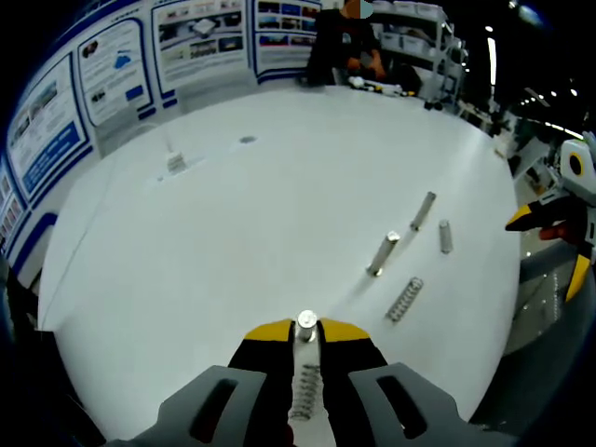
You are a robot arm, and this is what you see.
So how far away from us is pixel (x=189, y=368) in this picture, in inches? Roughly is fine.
5 in.

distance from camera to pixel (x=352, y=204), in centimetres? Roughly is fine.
26 cm.

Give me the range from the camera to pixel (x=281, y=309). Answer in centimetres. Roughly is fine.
17 cm.

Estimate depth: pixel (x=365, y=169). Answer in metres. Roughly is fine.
0.33 m.

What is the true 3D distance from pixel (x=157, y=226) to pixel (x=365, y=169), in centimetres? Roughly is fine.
35 cm.

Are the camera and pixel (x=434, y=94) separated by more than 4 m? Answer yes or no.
No.

